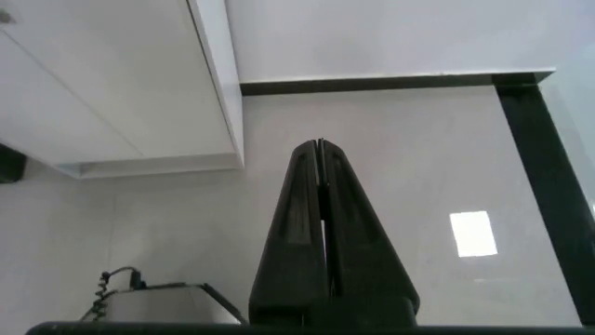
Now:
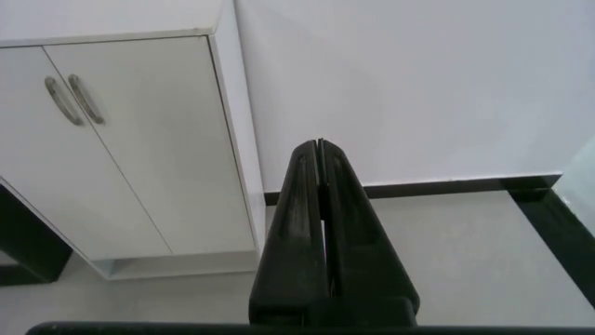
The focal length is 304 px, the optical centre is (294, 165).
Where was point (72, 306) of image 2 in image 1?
[48, 206]
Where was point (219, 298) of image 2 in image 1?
[200, 195]
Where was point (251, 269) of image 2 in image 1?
[232, 167]
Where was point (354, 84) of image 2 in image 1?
out of view
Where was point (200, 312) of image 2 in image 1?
[182, 208]
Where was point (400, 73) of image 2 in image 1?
out of view
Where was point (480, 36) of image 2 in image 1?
out of view
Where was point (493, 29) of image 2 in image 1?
out of view
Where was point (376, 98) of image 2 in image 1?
out of view
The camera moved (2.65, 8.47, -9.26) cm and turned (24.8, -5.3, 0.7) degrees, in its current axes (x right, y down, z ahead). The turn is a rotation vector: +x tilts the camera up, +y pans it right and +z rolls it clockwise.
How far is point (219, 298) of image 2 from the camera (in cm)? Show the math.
Match in image 1: (200, 195)
Lens distortion: small
With the camera's turn undone = (200, 195) rotated by (-24.8, 5.3, -0.7) degrees = (220, 342)
Shift in y = 342 - 298 = 44 px
Pixels from centre = 342 - 165 = 177 px
Depth = (focal length · move down - pixels from centre · move ahead) / shift = (304 · 8.47 - 177 · (-9.26)) / 44 = (2574.88 - (-1639.02)) / 44 = 4213.9 / 44 = 95.8 cm
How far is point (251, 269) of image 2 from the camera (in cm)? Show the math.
Match in image 1: (232, 167)
Lens distortion: small
With the camera's turn undone = (232, 167) rotated by (-24.8, 5.3, -0.7) degrees = (257, 308)
Shift in y = 308 - 269 = 39 px
Pixels from centre = 308 - 165 = 143 px
Depth = (focal length · move down - pixels from centre · move ahead) / shift = (304 · 8.47 - 143 · (-9.26)) / 39 = (2574.88 - (-1324.18)) / 39 = 3899.06 / 39 = 100.0 cm
